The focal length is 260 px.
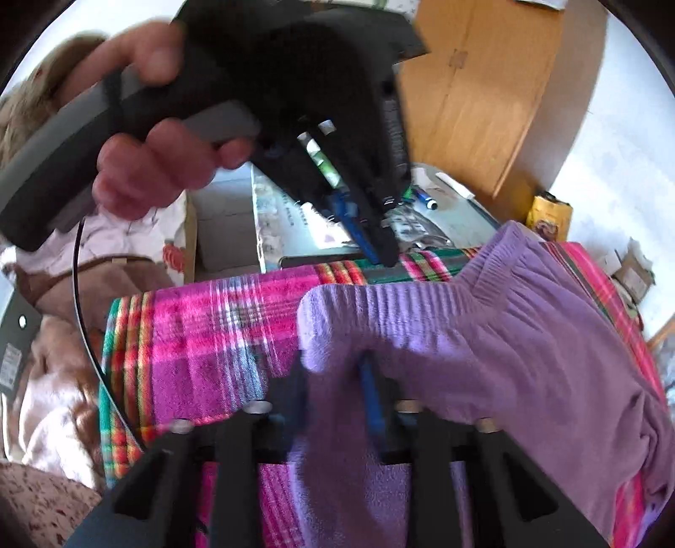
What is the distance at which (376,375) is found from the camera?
98 mm

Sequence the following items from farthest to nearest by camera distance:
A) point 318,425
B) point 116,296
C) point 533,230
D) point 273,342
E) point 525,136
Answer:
point 533,230 → point 525,136 → point 116,296 → point 273,342 → point 318,425

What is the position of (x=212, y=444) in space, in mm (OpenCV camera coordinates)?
(-38, 47, 62)

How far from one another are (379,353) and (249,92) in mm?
126

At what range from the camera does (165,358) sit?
12.3cm

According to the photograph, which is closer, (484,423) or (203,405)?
(484,423)

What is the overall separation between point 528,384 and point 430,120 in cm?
124.5

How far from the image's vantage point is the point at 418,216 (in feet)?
1.659

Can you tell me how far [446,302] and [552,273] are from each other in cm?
18.4

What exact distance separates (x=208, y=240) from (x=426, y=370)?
98.5cm

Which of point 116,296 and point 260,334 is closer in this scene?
point 260,334

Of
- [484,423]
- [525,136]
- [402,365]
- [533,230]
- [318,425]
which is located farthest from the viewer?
[533,230]

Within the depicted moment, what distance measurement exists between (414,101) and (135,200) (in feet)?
4.553

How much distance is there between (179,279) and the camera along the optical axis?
58.2cm

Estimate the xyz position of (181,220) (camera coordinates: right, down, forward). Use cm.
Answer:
(-46.3, -20.6, 65.1)

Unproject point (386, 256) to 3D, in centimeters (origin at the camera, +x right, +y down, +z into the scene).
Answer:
(3.3, -2.3, 17.4)

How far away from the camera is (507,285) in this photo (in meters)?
0.187

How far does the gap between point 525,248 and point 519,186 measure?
900 mm

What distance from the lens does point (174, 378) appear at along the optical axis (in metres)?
0.117

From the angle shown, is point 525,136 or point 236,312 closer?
point 236,312

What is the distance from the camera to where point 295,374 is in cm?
10.0

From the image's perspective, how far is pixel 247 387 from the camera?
123mm

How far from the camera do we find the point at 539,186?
885mm
